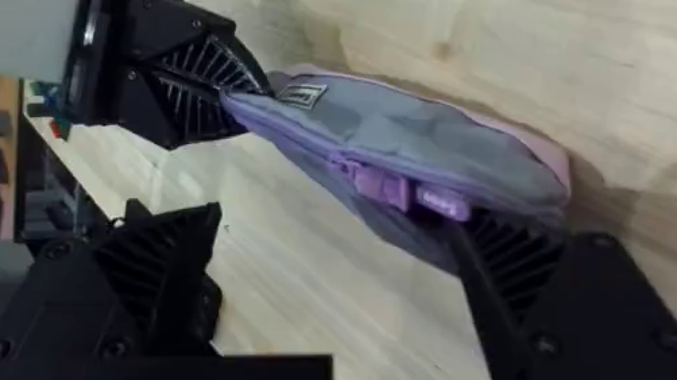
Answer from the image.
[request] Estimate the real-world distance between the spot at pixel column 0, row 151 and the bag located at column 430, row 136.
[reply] The 3D distance between the spot at pixel column 0, row 151 and the bag located at column 430, row 136 comes to 1706 mm.
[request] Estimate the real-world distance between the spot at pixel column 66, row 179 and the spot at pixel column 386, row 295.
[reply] The 3D distance between the spot at pixel column 66, row 179 and the spot at pixel column 386, row 295 comes to 3451 mm.
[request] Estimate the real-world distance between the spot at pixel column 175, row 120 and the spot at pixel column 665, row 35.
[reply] The 3D distance between the spot at pixel column 175, row 120 and the spot at pixel column 665, row 35 comes to 264 mm.
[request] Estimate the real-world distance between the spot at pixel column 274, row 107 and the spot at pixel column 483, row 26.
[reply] The 3D distance between the spot at pixel column 274, row 107 and the spot at pixel column 483, row 26 comes to 127 mm.
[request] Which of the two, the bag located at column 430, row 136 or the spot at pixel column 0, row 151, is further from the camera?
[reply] Checking the bag located at column 430, row 136 against the spot at pixel column 0, row 151, the farther from the camera turns out to be the spot at pixel column 0, row 151.
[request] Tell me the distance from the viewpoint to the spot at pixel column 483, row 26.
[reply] The camera is separated from the spot at pixel column 483, row 26 by 278 mm.
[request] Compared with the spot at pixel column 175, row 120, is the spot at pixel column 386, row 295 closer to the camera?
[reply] no
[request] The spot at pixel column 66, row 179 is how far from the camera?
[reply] The depth at the spot at pixel column 66, row 179 is 3261 mm.
